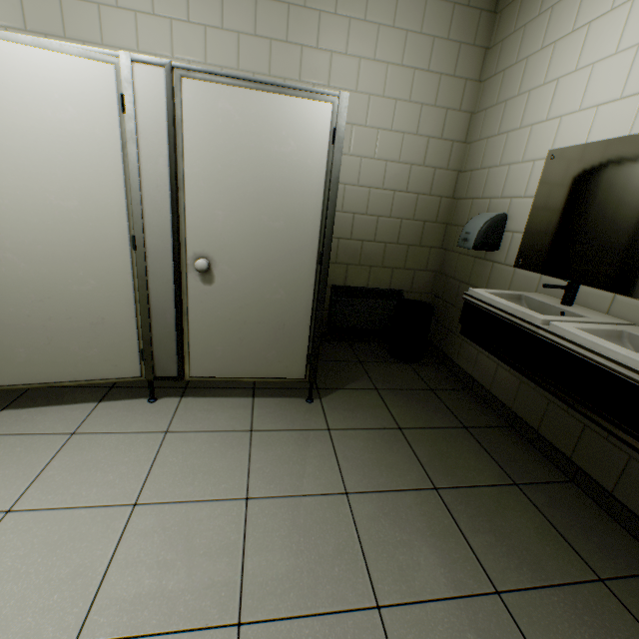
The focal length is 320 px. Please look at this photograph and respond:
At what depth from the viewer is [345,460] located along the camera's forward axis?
1860mm

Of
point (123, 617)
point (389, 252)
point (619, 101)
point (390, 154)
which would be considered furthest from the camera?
point (389, 252)

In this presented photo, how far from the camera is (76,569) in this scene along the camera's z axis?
119cm

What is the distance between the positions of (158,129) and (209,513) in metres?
1.92

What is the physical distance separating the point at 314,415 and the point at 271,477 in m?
0.61

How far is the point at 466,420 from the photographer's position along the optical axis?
2371mm

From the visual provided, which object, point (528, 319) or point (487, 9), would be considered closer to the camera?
point (528, 319)

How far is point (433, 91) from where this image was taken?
2.88m

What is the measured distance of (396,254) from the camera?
334 centimetres

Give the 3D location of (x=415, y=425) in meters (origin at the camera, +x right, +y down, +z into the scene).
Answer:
(0.68, 0.75, 2.25)

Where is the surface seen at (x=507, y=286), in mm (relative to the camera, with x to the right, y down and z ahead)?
(1466, -260, 2488)

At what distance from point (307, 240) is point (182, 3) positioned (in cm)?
217

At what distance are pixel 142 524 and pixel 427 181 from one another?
3388 mm

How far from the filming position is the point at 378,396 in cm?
255

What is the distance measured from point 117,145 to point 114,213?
1.12 ft

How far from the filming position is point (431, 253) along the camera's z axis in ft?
11.1

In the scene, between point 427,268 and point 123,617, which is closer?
point 123,617

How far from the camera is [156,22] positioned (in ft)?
7.96

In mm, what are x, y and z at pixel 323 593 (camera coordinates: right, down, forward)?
(17, 1034, 1205)

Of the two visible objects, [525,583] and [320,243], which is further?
[320,243]

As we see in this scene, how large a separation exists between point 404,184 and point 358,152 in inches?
21.4

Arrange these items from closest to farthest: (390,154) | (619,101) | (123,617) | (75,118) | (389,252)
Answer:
(123,617), (75,118), (619,101), (390,154), (389,252)

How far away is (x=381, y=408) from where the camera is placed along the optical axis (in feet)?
7.88
